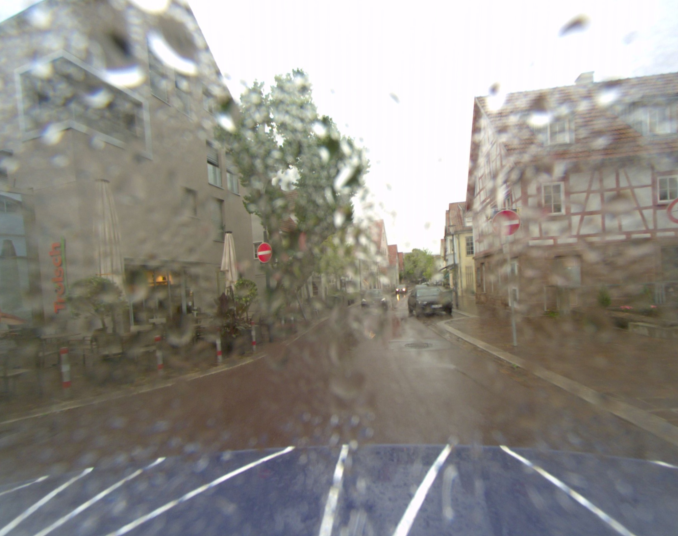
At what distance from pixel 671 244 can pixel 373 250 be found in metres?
43.1

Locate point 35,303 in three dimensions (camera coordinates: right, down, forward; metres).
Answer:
(-10.49, 1.27, 10.90)

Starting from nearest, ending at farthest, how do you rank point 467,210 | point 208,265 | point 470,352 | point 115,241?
1. point 470,352
2. point 115,241
3. point 208,265
4. point 467,210

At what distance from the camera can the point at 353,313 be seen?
18.9 metres

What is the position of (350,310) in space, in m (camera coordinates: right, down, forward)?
(0.87, 3.18, 22.57)

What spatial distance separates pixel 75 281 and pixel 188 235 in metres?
5.01

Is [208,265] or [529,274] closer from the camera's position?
[529,274]

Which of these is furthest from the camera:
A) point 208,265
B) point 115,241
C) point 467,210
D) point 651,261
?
point 467,210

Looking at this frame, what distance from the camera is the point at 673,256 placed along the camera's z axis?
11505 mm

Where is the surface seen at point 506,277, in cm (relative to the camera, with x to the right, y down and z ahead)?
(777, 50, 1402)

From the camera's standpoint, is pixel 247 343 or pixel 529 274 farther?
pixel 529 274

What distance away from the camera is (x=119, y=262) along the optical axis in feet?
25.6

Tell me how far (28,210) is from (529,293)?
18176 millimetres

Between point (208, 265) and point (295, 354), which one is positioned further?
point (208, 265)

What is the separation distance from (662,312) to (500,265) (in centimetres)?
703

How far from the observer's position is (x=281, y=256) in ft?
47.3

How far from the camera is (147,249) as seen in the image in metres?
12.7

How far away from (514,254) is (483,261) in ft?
16.2

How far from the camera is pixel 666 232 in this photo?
430 inches

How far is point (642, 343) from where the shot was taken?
21.8ft

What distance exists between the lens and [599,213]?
443 inches

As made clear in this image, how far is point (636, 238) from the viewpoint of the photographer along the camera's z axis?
11.1 metres

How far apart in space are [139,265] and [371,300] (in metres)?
12.8
